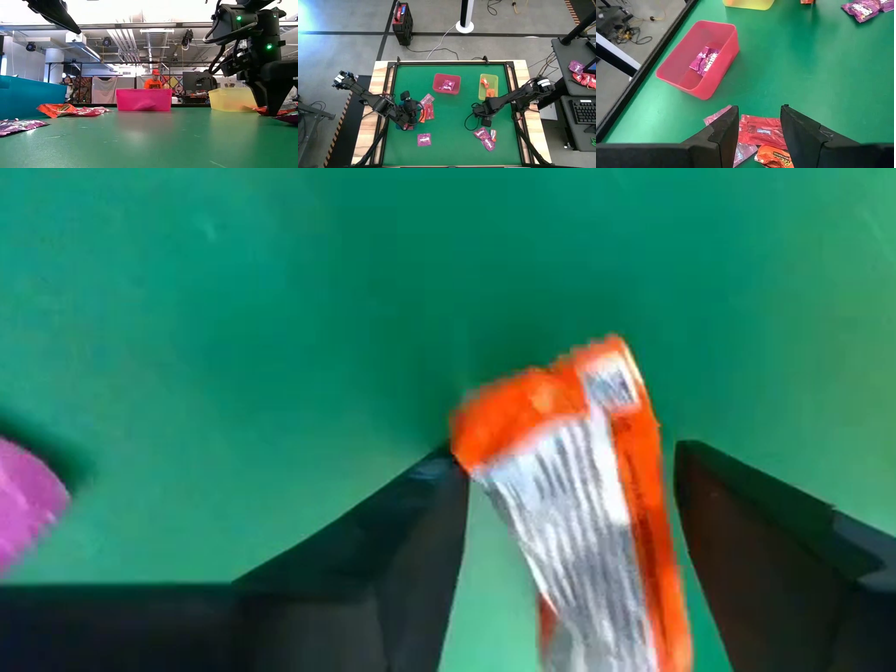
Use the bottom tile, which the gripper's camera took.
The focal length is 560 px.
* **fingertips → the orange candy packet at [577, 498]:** 1.7 centimeters
